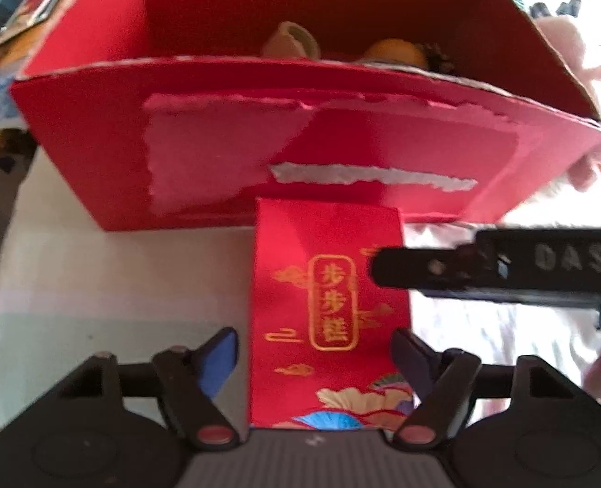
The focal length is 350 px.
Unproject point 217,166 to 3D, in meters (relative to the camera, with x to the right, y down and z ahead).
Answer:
(-0.037, -0.035, 0.150)

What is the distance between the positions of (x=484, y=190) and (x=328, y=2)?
203 mm

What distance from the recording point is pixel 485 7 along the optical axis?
0.218 metres

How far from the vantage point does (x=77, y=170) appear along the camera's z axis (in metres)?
0.136

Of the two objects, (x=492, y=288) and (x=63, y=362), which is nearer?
(x=492, y=288)

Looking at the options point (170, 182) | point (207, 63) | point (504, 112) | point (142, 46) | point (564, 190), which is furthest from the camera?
point (564, 190)

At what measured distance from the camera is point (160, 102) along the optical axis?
0.360ft

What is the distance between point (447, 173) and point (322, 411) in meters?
0.136

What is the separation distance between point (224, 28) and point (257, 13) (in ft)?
0.110

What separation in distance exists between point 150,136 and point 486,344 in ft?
0.751

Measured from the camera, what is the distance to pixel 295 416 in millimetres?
136

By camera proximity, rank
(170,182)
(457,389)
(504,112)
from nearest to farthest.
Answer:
(457,389) < (504,112) < (170,182)

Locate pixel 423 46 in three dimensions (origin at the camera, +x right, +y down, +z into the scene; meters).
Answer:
(0.110, -0.181, 0.264)

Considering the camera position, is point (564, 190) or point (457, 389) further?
point (564, 190)

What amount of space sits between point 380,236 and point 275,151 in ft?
0.226

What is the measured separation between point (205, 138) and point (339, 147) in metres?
0.057

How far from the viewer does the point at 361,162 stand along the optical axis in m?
0.158

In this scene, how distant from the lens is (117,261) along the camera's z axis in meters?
0.190

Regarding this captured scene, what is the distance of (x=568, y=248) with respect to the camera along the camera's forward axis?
82 millimetres

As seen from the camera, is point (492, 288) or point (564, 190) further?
point (564, 190)

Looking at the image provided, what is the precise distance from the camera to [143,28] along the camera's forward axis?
223 millimetres

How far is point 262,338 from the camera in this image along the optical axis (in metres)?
0.148

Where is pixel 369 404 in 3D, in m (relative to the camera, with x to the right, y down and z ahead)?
(0.030, 0.072, 0.140)
